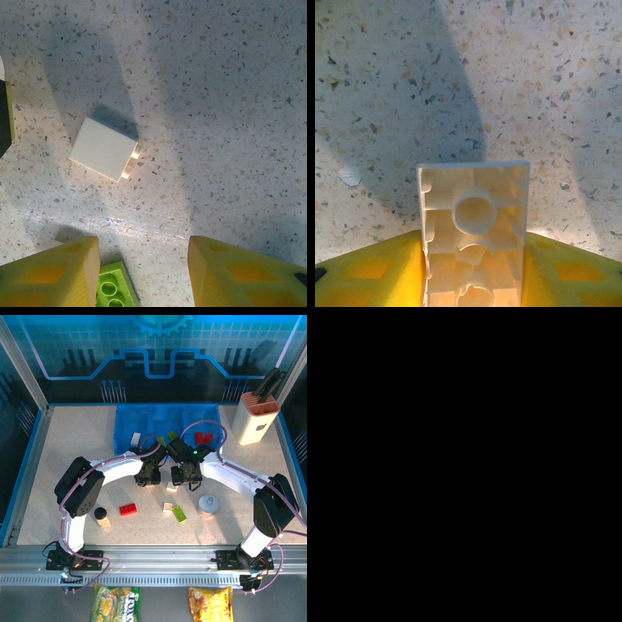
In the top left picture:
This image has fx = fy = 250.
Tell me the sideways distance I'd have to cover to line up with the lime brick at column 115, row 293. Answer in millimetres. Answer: 21 millimetres to the left.
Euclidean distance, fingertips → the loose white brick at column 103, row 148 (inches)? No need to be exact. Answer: 3 inches.
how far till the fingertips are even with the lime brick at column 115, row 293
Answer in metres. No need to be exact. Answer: 0.06 metres.
